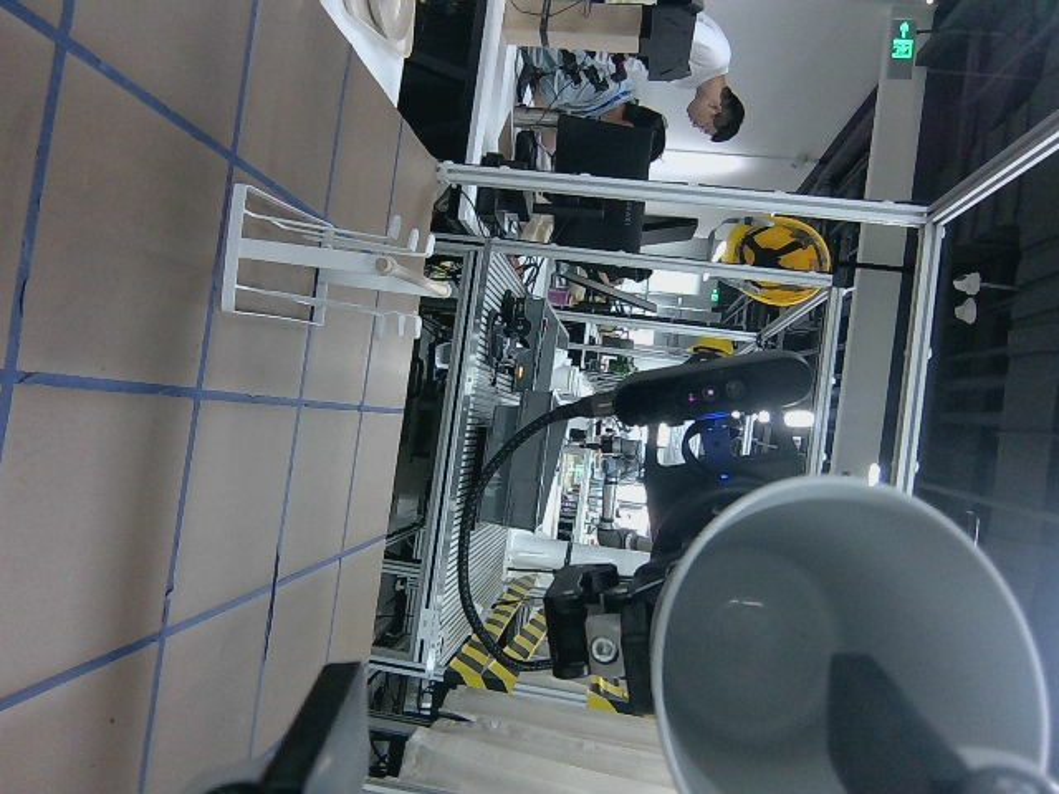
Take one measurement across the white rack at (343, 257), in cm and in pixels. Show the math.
Real size ≈ 21.7 cm
Edges: (225, 246), (426, 276)
Size in the image = √((426 - 225)² + (276 - 246)²) = 203 px
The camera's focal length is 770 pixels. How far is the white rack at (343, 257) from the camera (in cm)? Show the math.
Depth = focal length × real size / size in the image = 770 × 21.7 / 203 = 82.3 cm
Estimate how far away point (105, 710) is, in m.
0.685
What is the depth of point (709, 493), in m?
0.313
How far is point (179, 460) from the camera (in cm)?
74.9
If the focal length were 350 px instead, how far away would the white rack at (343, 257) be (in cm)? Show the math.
Depth = focal length × real size / size in the image = 350 × 21.7 / 203 = 37.4 cm
